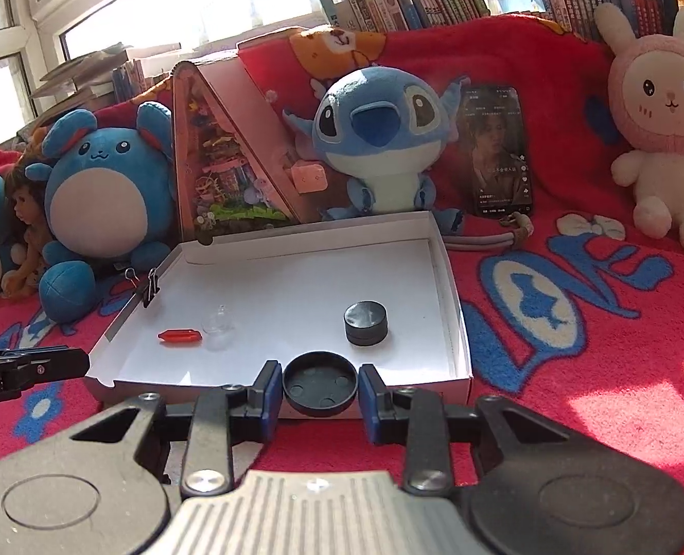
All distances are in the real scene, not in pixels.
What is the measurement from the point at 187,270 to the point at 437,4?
49.2 cm

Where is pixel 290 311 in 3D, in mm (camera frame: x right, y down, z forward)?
(-47, 31, 344)

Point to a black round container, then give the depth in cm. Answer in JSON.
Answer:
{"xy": [365, 323], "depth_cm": 28.9}

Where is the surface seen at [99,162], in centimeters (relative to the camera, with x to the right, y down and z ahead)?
(-30.2, -14.6, 39.7)

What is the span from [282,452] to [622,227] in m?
0.416

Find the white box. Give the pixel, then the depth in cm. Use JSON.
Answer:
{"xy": [453, 311], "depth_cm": 27.7}

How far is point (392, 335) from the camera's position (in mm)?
298

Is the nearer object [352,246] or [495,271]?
[495,271]

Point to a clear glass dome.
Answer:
(217,321)

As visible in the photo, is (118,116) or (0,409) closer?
(0,409)

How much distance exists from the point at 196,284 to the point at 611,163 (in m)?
0.539

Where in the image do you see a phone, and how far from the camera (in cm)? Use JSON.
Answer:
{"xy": [496, 149], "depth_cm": 42.1}

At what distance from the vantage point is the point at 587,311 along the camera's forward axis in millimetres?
271

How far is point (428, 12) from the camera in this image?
431mm

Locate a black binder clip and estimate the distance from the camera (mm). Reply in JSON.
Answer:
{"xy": [151, 288], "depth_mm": 370}

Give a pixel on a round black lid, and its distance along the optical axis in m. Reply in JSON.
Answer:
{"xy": [320, 384], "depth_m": 0.146}

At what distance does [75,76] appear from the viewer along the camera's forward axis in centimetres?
48.4

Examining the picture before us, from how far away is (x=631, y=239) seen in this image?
0.333 metres

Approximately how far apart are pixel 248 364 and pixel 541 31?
48.7 cm

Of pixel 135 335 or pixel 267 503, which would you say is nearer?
pixel 267 503

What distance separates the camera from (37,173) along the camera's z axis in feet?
1.309

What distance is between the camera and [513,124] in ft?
1.347

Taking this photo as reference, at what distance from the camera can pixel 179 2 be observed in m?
0.593
